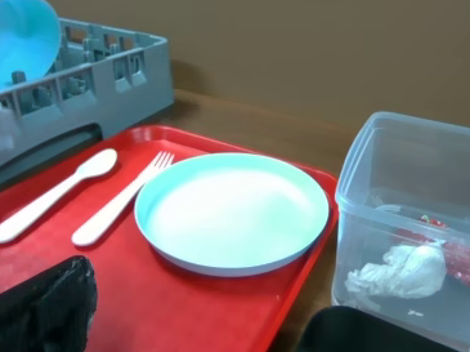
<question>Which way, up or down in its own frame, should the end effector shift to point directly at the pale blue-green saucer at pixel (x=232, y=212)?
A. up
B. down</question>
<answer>B</answer>
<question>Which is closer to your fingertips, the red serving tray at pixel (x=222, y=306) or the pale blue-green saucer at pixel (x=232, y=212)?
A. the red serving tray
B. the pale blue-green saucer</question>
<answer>A</answer>
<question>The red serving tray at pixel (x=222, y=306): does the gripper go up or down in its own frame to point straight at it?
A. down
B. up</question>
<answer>A</answer>
